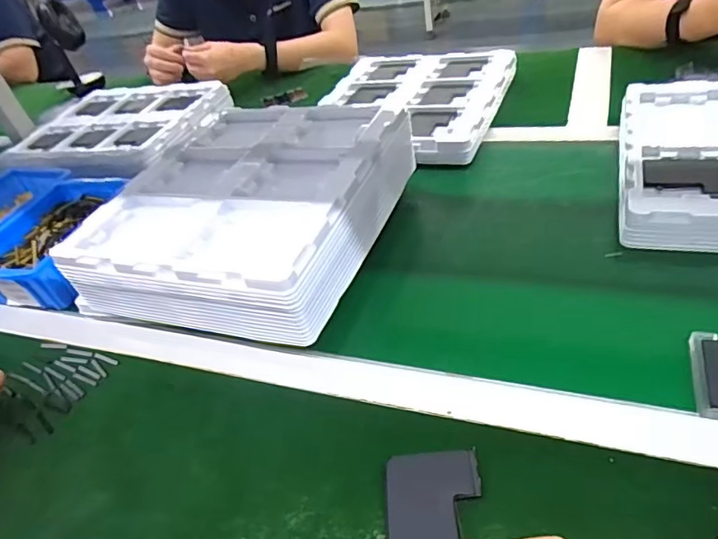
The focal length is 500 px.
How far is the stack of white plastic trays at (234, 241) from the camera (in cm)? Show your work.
Endpoints: (52, 250), (372, 248)
Physical size ≈ 36.1 cm
Size in pixels = sqrt((372 - 52)^2 + (250 - 248)^2) = 320 px
Distance from the camera = focal length * physical size / size in pixels = 500 * 36.1 / 320 = 56.4 cm
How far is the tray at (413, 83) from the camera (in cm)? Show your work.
Endpoints: (317, 103), (507, 92)
Physical size ≈ 30.1 cm
Size in pixels = sqrt((507 - 317)^2 + (103 - 92)^2) = 190 px
Distance from the camera = focal length * physical size / size in pixels = 500 * 30.1 / 190 = 79.2 cm
